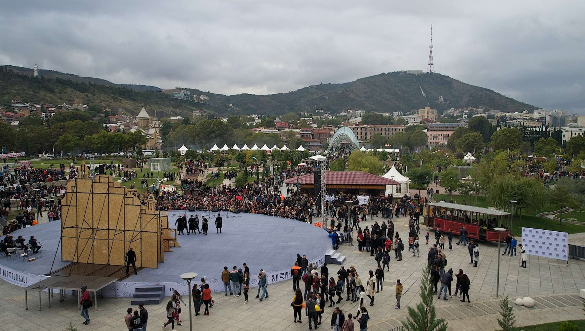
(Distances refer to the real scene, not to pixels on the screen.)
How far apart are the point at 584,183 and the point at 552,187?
15.7 ft

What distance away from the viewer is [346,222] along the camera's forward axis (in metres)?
20.7

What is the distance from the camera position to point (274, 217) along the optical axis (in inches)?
1039

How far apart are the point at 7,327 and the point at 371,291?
35.0ft

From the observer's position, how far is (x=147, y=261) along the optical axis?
51.2 feet

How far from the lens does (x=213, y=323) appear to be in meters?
11.3

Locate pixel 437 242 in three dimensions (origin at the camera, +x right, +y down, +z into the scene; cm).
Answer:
(714, 380, 1934)

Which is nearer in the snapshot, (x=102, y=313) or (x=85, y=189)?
(x=102, y=313)

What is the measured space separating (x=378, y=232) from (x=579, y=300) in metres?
7.80

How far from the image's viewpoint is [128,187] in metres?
39.4

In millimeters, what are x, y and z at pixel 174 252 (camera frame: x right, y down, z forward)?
(-5402, 3960, 17922)

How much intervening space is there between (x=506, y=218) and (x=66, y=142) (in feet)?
230

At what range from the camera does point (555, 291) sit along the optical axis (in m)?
14.0

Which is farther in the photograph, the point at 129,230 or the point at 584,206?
the point at 584,206

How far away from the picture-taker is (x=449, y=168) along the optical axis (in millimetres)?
45156

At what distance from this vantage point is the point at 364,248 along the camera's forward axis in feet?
63.0

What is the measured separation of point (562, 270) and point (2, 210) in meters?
30.7

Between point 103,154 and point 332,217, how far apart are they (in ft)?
226

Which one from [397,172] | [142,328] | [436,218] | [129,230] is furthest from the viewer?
[397,172]

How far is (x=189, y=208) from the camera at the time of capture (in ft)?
92.4

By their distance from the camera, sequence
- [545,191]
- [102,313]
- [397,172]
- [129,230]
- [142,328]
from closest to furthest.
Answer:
[142,328] < [102,313] < [129,230] < [545,191] < [397,172]

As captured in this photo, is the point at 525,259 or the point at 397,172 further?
the point at 397,172

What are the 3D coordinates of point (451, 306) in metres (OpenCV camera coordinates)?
(5.03, 4.45, 12.40)
